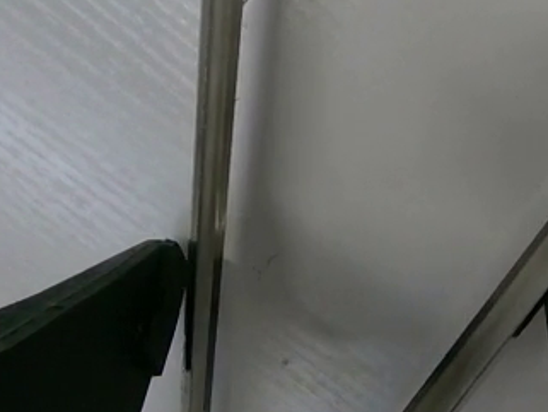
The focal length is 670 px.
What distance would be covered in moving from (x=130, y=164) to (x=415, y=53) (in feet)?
0.224

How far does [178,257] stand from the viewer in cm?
15.8

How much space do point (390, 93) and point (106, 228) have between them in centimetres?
7.2

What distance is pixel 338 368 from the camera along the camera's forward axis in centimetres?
16.1

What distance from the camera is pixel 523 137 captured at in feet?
0.453

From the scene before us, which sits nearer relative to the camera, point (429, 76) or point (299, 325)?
point (429, 76)

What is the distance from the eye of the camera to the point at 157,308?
151 millimetres

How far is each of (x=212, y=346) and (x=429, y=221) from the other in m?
0.060

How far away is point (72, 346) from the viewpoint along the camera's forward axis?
0.115 metres

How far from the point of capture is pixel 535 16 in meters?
0.131

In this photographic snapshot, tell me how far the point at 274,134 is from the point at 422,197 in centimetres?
3.6

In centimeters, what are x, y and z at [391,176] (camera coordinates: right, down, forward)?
(2.6, -0.6, 14.6)

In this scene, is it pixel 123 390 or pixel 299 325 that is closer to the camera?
pixel 123 390

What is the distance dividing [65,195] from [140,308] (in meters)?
0.036

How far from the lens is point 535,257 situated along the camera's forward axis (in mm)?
144

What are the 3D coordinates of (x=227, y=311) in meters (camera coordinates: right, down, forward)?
(-0.010, 0.025, 0.162)

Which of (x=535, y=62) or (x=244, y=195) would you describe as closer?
(x=535, y=62)

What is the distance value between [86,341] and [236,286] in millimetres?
46

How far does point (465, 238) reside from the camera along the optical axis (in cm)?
14.6

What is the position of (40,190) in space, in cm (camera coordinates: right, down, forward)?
(-5.2, -0.4, 16.3)

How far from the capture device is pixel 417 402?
15.9 centimetres
